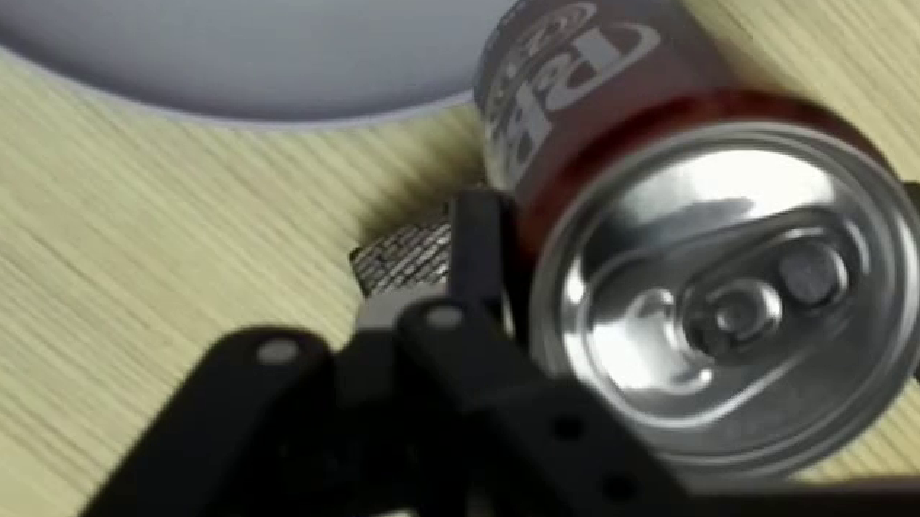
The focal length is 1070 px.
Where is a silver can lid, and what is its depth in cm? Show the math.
Location: (734, 286)
Opposite edges: (597, 177), (891, 403)
Size in the image = √((891 − 597)² + (403 − 177)²) = 371 px
Real size ≈ 5.0 cm
Distance from the camera = focal length × real size ÷ size in the image = 1070 × 5.0 ÷ 371 = 14.4 cm
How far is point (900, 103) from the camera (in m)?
0.291
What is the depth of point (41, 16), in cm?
27.2
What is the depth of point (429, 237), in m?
0.295
